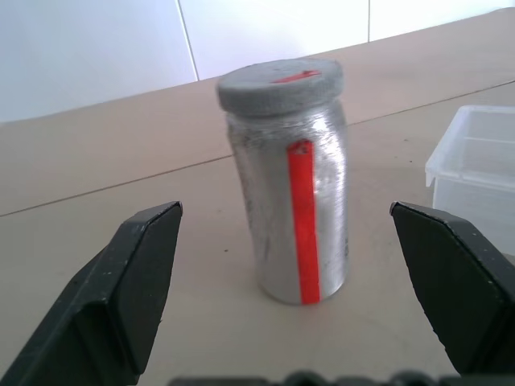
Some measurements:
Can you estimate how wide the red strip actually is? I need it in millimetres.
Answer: 10 millimeters
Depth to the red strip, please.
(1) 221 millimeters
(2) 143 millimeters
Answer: 2
